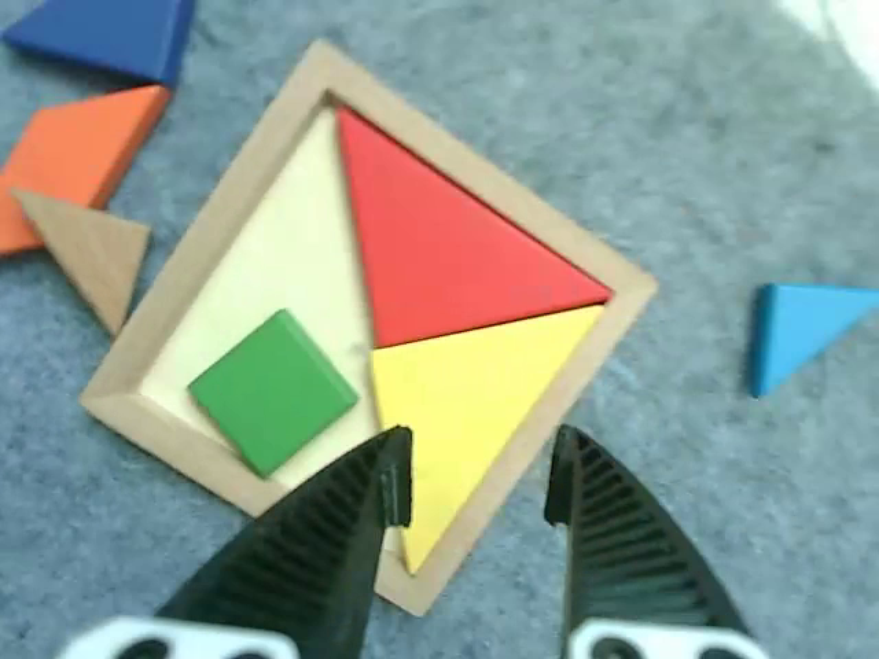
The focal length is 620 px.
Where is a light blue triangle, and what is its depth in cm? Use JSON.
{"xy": [801, 319], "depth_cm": 17.6}
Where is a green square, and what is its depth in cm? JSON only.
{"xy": [272, 391], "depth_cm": 17.4}
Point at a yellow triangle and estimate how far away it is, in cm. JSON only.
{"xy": [464, 387], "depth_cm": 17.5}
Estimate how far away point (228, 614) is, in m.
0.079
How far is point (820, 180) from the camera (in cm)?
18.2
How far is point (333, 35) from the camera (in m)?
0.176
